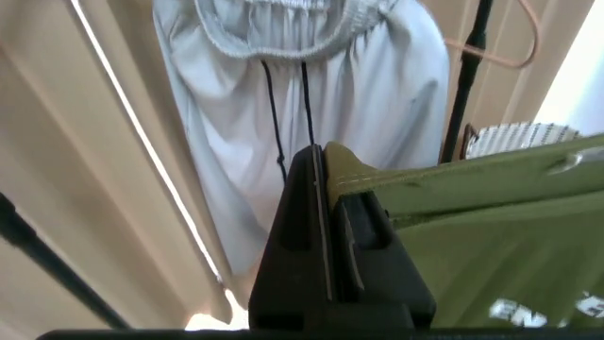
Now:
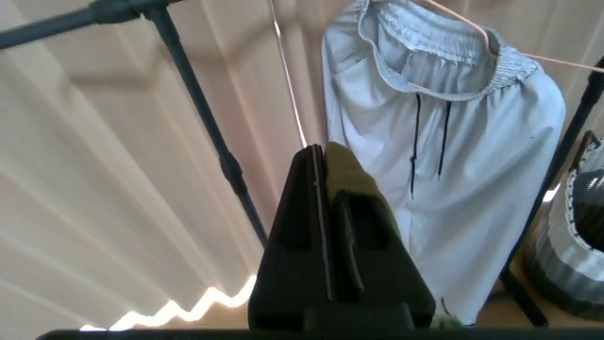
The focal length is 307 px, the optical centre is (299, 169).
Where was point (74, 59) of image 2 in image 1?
out of view
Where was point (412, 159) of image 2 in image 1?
[280, 160]
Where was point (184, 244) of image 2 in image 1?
out of view
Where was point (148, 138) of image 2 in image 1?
out of view
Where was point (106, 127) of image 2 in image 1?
out of view
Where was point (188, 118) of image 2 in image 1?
out of view
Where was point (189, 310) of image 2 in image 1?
out of view
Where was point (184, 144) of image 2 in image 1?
out of view
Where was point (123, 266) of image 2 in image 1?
out of view
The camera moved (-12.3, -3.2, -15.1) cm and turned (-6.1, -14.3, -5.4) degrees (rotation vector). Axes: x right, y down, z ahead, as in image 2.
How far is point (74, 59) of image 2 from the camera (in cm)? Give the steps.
Same point in image 1: out of view, so can't triangulate
Depth ≈ 50.1 cm
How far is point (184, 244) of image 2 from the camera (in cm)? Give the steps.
Same point in image 1: out of view, so can't triangulate
Depth ≈ 87.3 cm
